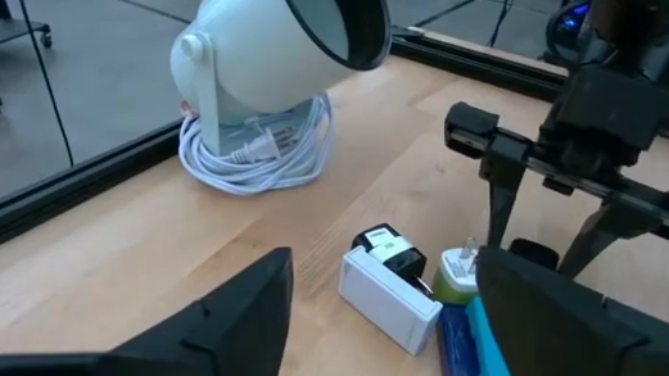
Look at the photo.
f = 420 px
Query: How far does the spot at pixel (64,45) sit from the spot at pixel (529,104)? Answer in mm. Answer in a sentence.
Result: The real-world distance between the spot at pixel (529,104) and the spot at pixel (64,45) is approximately 3073 millimeters.
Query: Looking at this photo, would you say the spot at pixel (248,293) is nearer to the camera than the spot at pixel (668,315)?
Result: Yes.
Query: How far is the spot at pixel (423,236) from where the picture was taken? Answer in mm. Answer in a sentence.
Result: In this image, the depth of the spot at pixel (423,236) is roughly 319 millimeters.
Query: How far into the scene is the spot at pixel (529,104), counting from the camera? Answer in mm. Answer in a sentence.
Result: From where the picture was taken, the spot at pixel (529,104) is about 545 millimeters away.
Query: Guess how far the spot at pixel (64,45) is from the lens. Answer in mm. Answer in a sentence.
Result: Seen from the camera, the spot at pixel (64,45) lies at a depth of 2721 millimeters.
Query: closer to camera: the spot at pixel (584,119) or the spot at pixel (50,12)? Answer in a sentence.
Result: Checking the spot at pixel (584,119) against the spot at pixel (50,12), the one with less depth is the spot at pixel (584,119).
